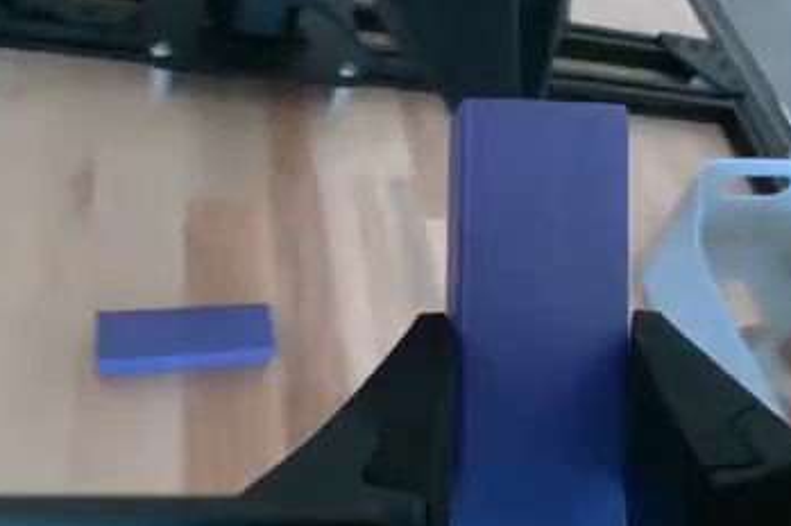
[request] How much is the width of the dark blue block @ (162, 341)?
[reply] About 2.6 cm.
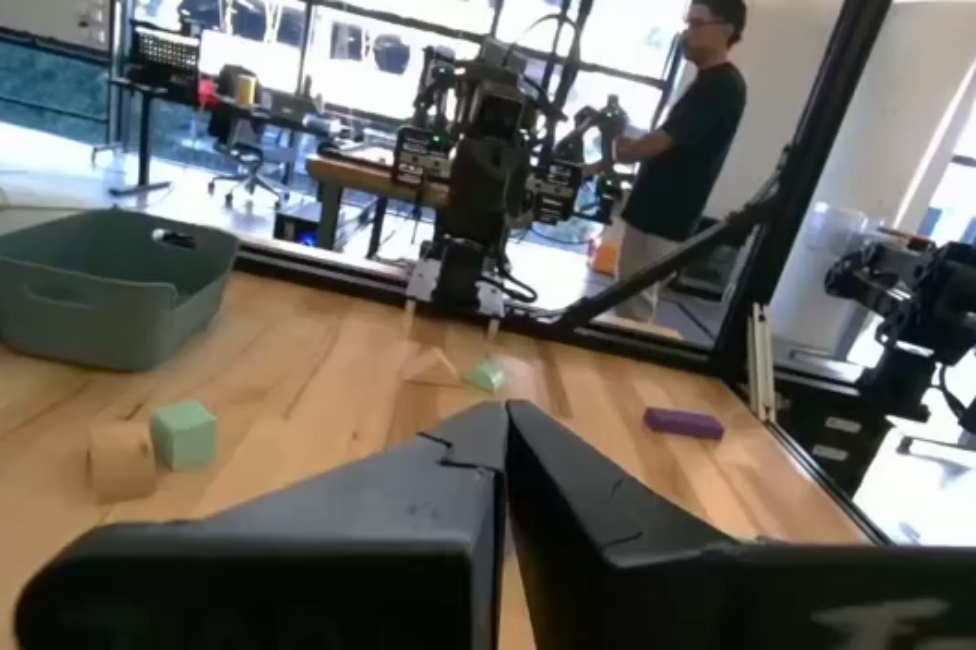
[request] How much is the width of the teal cube @ (185, 421)?
[reply] About 3.9 cm.
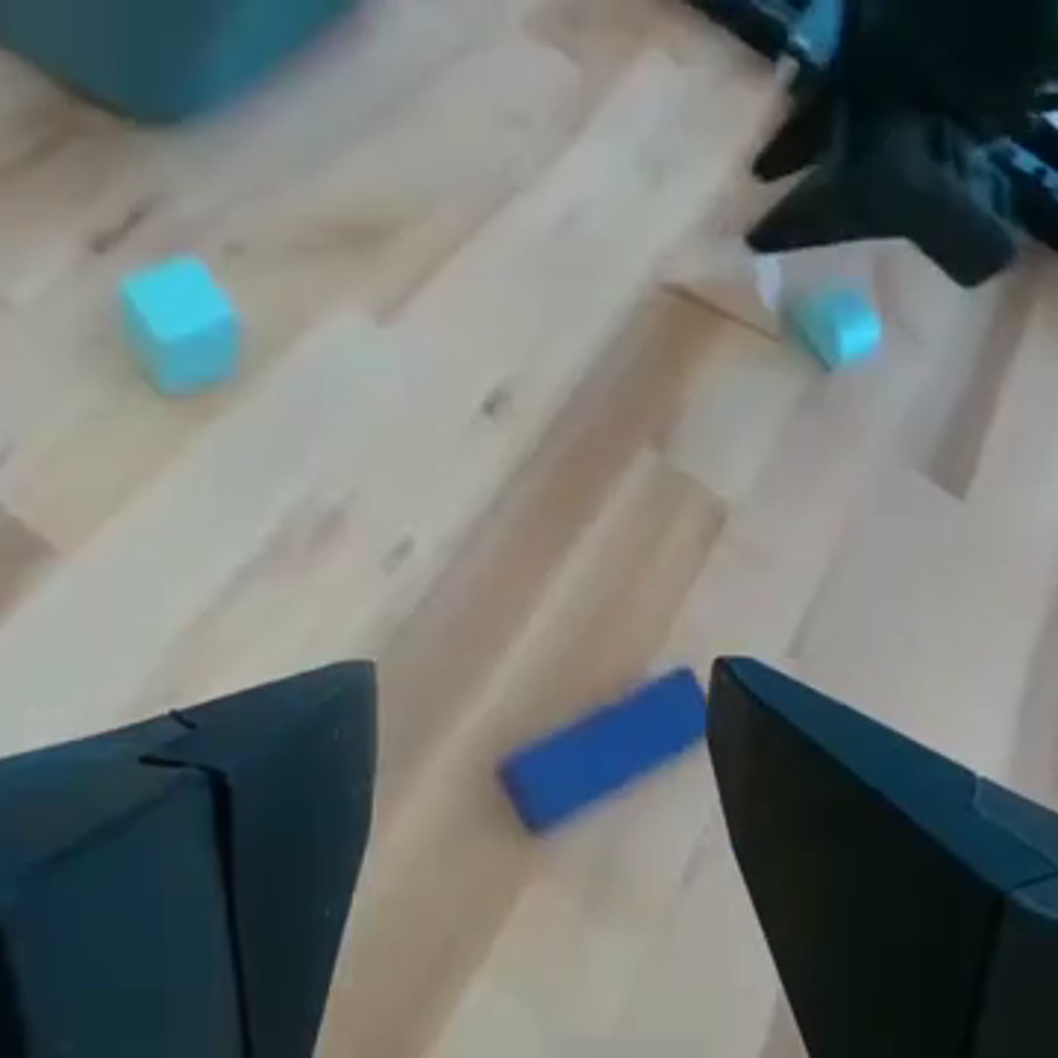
[request] How much is the width of the light teal cube @ (183, 312)?
[reply] About 3.6 cm.
